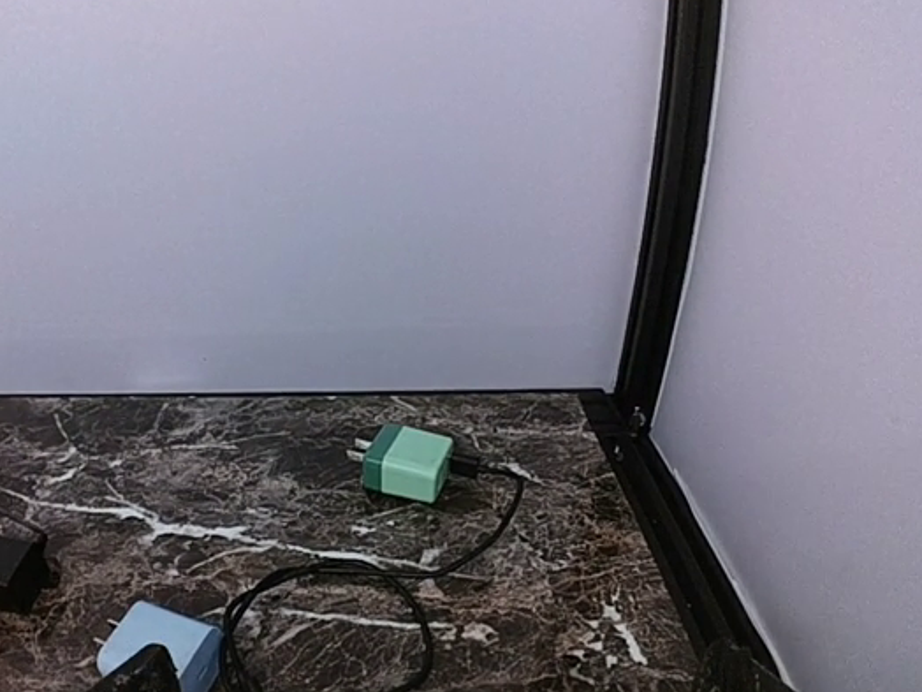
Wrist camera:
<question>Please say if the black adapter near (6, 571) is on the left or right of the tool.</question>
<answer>Left, as far as I can tell.</answer>
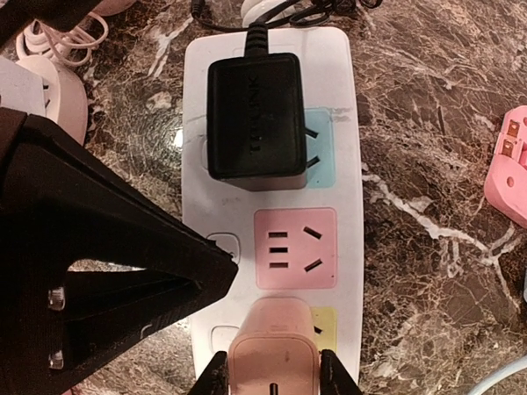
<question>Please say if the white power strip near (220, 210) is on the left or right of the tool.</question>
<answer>Left, as far as I can tell.</answer>
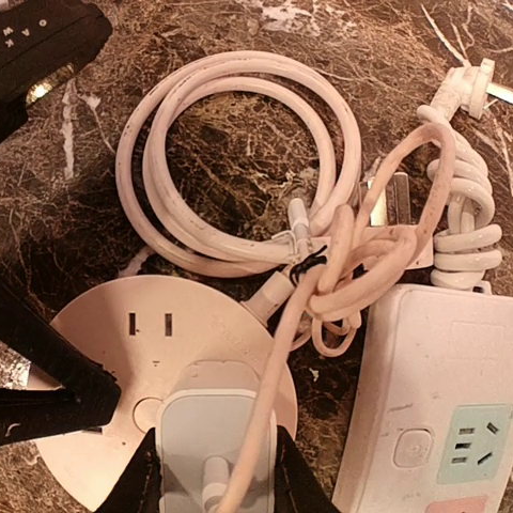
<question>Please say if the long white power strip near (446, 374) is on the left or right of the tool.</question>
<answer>Right, as far as I can tell.</answer>
